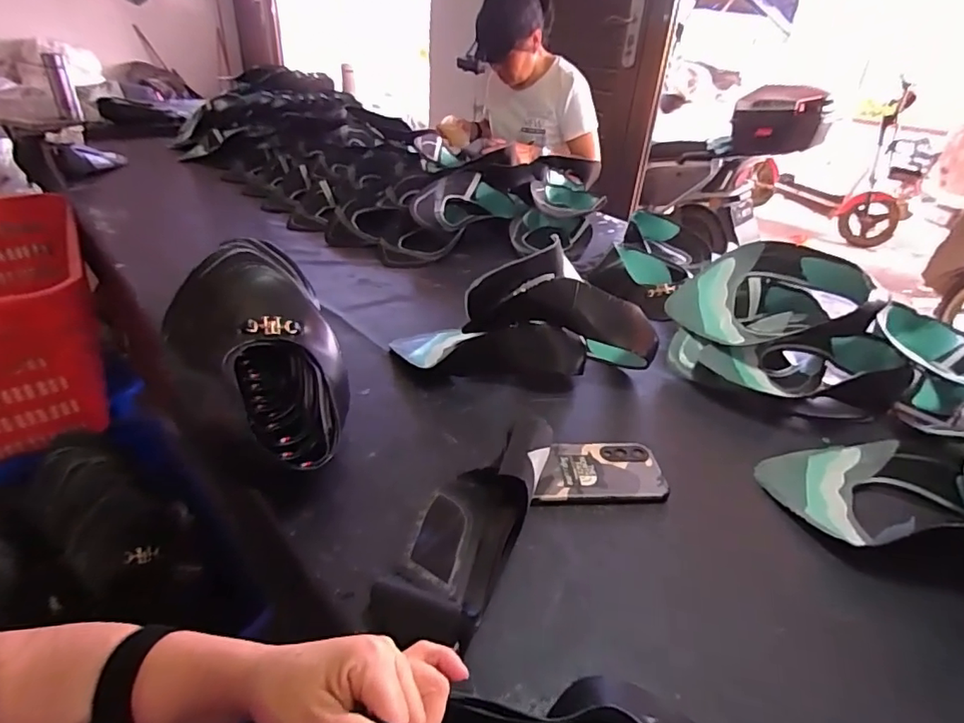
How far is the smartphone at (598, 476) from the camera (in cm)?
55.6
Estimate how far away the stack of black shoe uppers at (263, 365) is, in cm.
57.4
